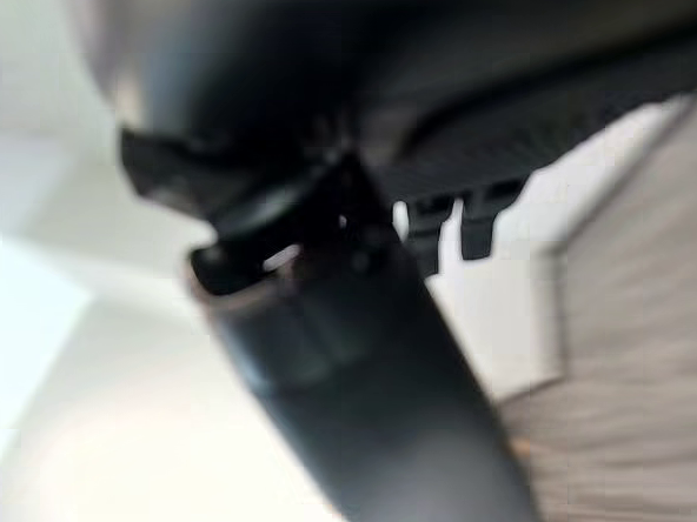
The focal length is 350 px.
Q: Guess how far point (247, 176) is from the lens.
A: 5 cm
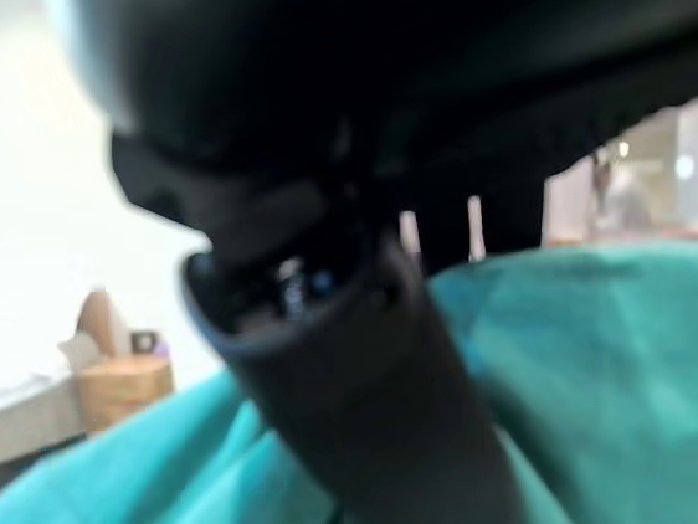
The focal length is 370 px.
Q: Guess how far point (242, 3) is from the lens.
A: 4 cm
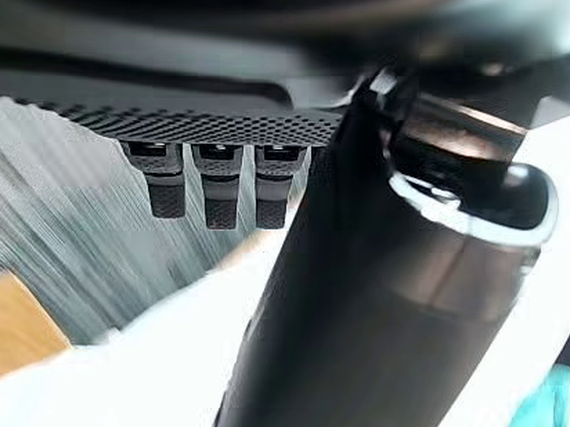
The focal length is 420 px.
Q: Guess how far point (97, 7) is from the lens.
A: 4 cm
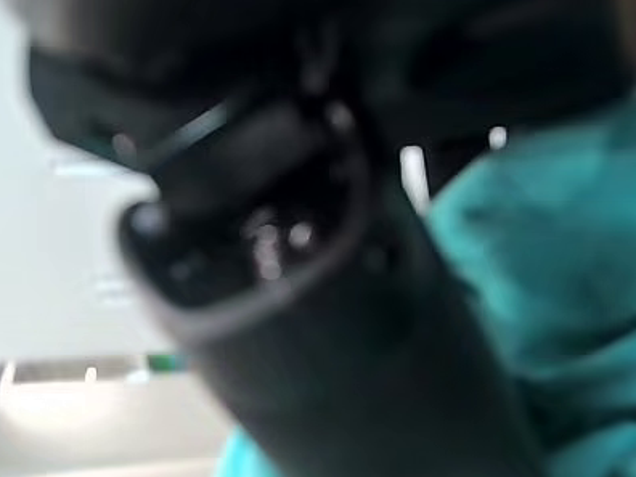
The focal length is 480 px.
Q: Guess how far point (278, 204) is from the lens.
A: 6 cm
